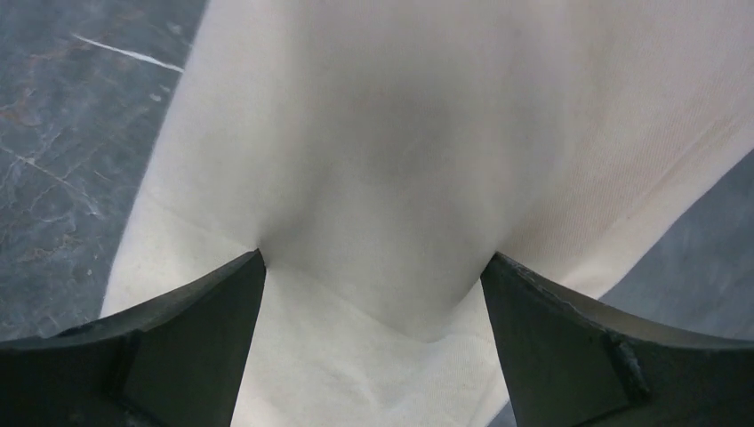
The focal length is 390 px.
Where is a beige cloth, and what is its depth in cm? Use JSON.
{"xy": [401, 135], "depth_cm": 16.0}
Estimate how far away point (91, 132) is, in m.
0.200
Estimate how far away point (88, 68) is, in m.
0.192
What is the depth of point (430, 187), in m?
0.164
